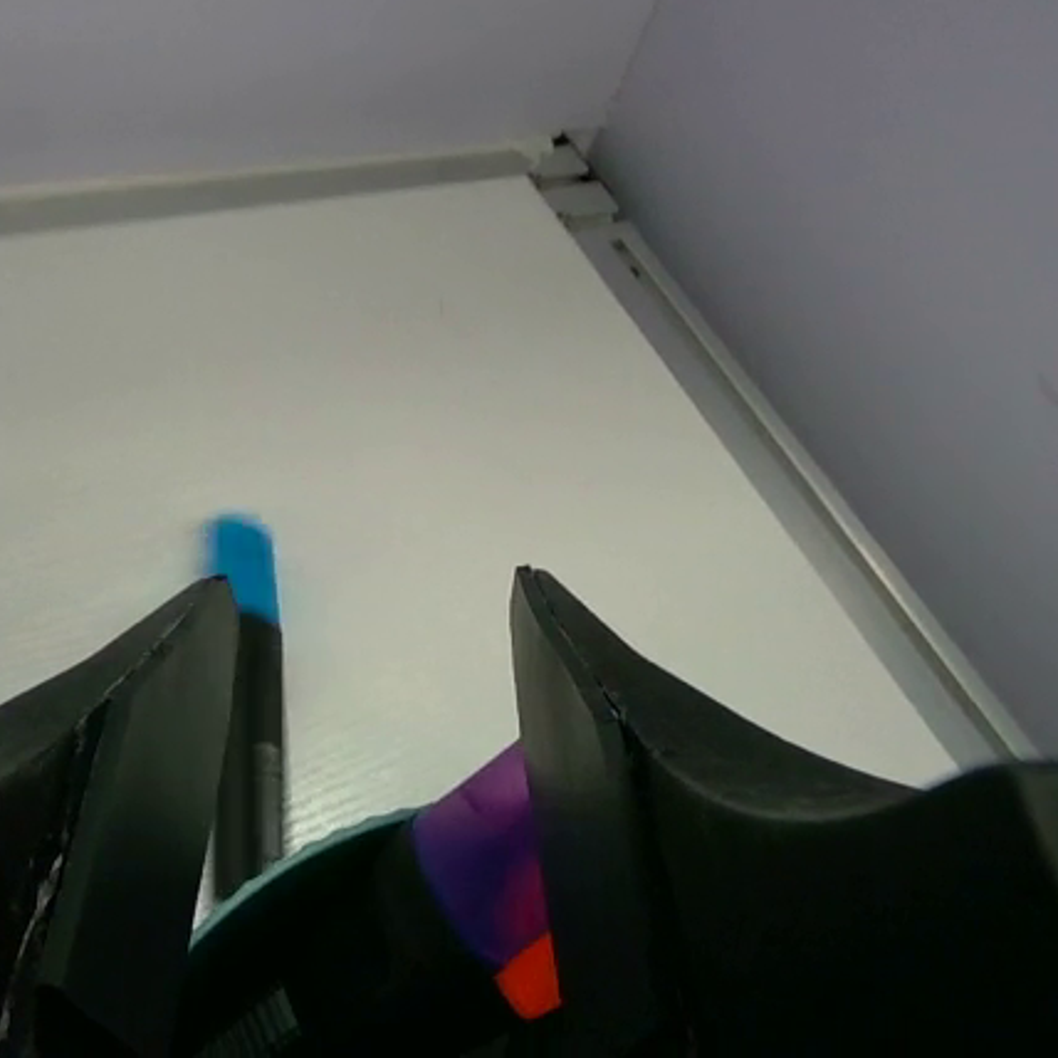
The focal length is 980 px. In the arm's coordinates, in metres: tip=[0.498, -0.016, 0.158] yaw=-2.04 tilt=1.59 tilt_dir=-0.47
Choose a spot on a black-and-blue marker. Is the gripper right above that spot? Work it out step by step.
Black-and-blue marker: at (248, 824)
Going straight down, the gripper lands at: (291, 877)
Gap right in the picture: about -0.012 m
Gap up in the picture: about 0.008 m
Picture right, in the arm's axes = (cos(yaw), sin(yaw)) = (cos(-2.04), sin(-2.04)) = (-0.452, -0.892)
Picture up, in the arm's axes = (-sin(yaw), cos(yaw)) = (0.892, -0.452)
Move = gap right * picture right + gap up * picture up = -0.012 * (-0.452, -0.892) + 0.008 * (0.892, -0.452) = (0.013, 0.007) m
Goal = tip + move = (0.498, -0.016) + (0.013, 0.007) = (0.511, -0.009) m
Distance to move = sqrt(0.013^2 + 0.007^2) = 0.015 m
Lined up (within 0.02 m)? 0.015 < 0.02, so yes
